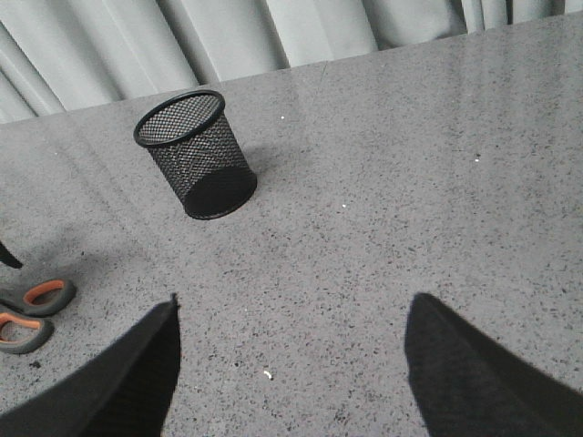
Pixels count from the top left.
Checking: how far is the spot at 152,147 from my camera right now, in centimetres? 40.0
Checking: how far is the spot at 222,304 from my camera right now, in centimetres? 35.4
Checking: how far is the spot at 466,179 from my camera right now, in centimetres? 37.8
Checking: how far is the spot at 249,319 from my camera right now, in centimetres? 33.5
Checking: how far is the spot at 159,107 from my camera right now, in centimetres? 44.0
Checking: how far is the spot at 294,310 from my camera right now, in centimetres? 32.9
